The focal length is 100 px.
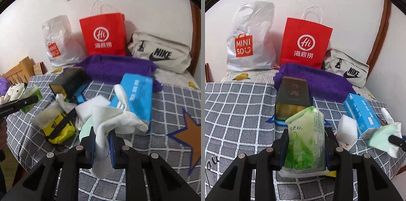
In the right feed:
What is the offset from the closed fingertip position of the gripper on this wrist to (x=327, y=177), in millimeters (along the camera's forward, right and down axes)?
(16, 50, 112)

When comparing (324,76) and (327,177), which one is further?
(324,76)

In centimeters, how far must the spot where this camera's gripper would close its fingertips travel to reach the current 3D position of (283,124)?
10.9

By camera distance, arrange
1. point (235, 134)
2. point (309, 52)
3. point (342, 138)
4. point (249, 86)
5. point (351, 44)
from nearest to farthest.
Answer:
point (235, 134) < point (342, 138) < point (249, 86) < point (309, 52) < point (351, 44)

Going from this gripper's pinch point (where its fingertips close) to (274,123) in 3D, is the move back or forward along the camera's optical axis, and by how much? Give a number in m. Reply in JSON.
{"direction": "forward", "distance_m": 0.083}

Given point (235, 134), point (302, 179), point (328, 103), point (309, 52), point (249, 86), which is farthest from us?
point (309, 52)

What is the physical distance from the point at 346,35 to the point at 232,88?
0.720 metres

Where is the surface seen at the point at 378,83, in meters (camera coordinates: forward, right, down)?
(0.619, 0.614, -0.154)

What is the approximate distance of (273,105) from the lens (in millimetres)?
256

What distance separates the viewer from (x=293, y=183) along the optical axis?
0.120 meters

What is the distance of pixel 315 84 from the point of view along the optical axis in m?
0.403

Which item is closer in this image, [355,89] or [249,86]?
[249,86]

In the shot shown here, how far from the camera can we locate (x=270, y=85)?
30.5cm

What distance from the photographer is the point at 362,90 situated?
56.1 centimetres

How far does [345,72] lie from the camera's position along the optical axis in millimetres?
501

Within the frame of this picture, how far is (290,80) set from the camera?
0.264 m

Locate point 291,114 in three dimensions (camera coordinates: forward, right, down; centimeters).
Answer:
(21.6, -3.2, 3.2)

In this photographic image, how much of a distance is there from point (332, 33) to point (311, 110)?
24.39 inches

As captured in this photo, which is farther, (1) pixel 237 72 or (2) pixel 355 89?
(2) pixel 355 89

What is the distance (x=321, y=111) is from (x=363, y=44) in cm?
70.4

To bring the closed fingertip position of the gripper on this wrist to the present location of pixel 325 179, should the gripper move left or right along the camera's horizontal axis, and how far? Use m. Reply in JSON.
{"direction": "right", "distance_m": 0.044}

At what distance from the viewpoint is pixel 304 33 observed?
370 millimetres

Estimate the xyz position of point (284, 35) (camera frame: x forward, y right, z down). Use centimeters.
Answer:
(36.7, -9.9, -31.1)

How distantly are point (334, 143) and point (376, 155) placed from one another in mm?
260

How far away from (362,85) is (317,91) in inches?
16.99

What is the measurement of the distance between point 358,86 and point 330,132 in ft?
1.593

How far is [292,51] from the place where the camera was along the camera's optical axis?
42.7 centimetres
